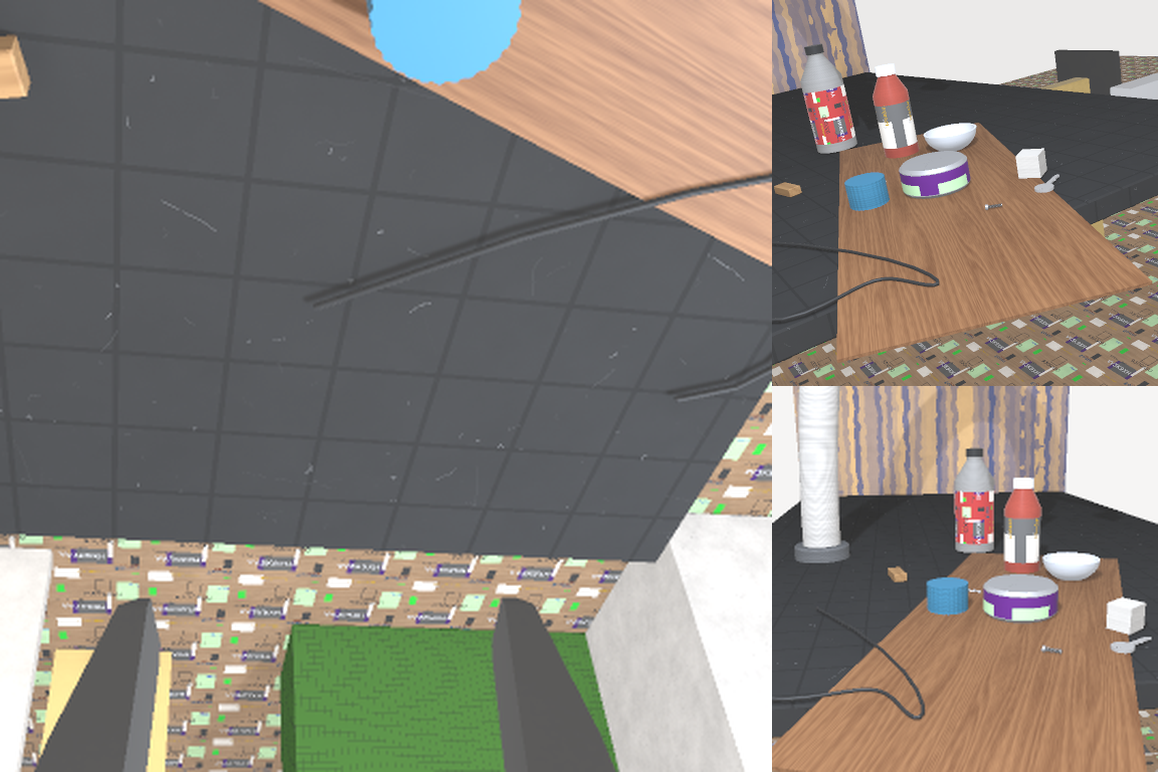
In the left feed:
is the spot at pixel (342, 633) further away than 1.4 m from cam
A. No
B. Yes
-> B.
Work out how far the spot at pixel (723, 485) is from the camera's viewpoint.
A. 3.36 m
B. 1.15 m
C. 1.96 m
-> C.
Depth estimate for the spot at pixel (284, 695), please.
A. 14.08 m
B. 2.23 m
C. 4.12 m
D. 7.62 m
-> B.
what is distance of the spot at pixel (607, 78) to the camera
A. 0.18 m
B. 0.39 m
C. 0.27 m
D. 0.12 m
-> B.
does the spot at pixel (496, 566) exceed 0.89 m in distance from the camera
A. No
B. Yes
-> B.
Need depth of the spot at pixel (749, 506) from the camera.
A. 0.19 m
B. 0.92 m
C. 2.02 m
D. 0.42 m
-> C.
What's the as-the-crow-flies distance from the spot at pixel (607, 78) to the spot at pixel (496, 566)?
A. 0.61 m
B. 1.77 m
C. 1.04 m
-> B.
